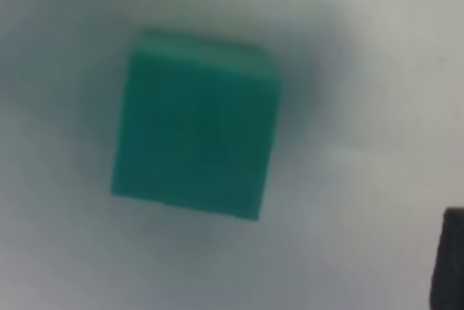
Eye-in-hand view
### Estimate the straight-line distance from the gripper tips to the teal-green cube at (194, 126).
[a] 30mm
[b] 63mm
b

